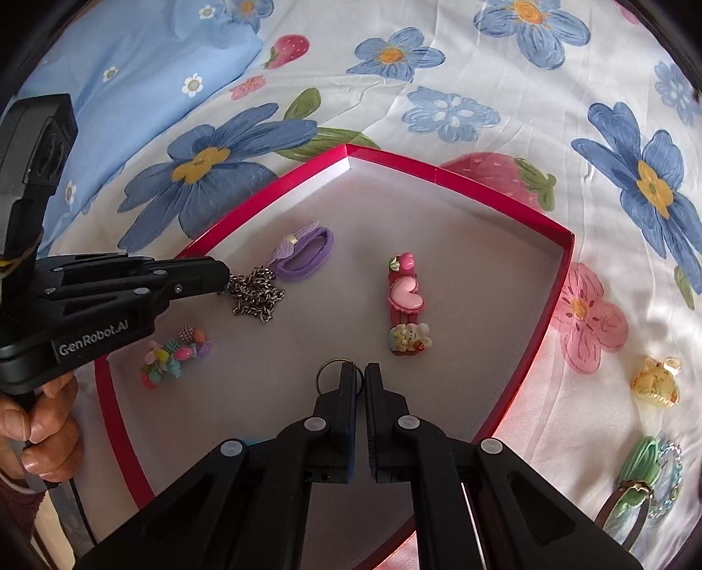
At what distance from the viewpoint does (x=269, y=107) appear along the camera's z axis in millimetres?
309

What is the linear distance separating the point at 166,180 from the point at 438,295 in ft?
1.14

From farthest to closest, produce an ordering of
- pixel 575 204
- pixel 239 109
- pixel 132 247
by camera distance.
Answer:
pixel 239 109, pixel 132 247, pixel 575 204

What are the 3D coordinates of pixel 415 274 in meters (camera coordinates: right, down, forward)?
(0.035, -0.015, 0.157)

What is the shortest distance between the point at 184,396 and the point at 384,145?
0.939ft

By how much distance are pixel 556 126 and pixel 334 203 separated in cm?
31.3

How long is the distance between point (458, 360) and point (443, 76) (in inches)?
14.73

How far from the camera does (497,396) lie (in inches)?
4.44

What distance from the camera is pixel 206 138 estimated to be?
0.30 meters

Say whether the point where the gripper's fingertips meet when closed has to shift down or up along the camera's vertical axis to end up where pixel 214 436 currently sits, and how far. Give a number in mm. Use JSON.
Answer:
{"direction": "down", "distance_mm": 38}

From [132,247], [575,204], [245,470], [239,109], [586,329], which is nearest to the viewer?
[245,470]

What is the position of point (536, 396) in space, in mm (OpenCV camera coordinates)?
(96, 51, 114)

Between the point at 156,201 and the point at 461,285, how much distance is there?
0.34 metres

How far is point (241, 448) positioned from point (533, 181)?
27.3 centimetres

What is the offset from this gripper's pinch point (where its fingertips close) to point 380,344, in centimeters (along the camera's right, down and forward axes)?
(1.2, -1.3, 1.0)

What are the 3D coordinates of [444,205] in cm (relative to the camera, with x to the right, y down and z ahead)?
(6.7, -7.2, 18.9)

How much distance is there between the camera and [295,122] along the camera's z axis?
278mm

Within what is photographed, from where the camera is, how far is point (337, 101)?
0.28 metres

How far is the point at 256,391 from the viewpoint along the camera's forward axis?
0.435 feet

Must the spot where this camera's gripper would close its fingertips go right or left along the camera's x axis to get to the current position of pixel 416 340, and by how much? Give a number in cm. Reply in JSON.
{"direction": "right", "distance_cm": 2.8}

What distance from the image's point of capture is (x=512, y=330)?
13.0 cm

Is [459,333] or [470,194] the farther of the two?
[470,194]

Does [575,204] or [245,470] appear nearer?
[245,470]

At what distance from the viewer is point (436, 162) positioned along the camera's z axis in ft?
0.75

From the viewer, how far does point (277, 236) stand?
0.20m

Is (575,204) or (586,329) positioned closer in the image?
(586,329)

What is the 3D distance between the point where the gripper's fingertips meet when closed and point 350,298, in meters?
0.05
